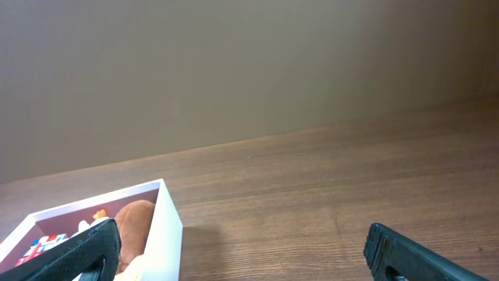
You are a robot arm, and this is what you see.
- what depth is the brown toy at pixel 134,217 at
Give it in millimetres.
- Approximately 302 millimetres
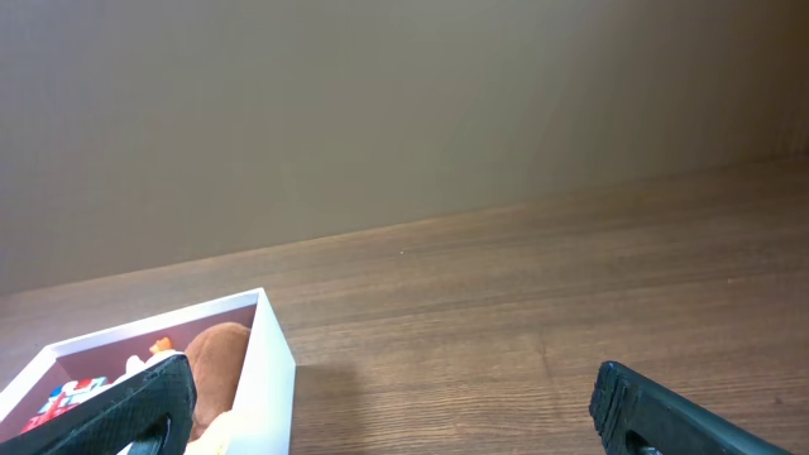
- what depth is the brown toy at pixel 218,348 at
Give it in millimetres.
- Approximately 303 millimetres
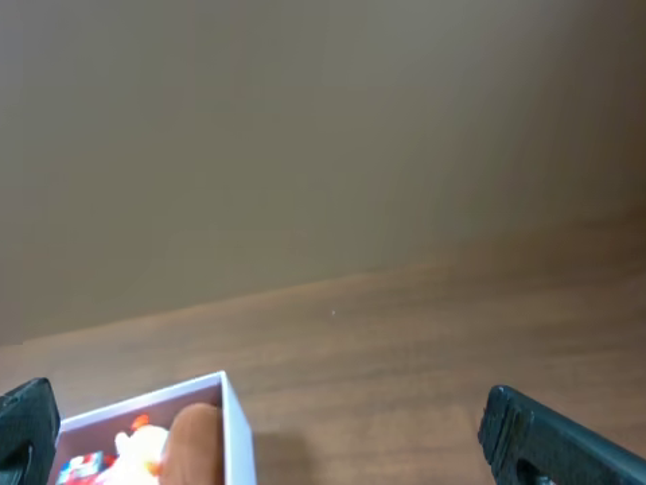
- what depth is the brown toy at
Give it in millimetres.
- Approximately 366 millimetres
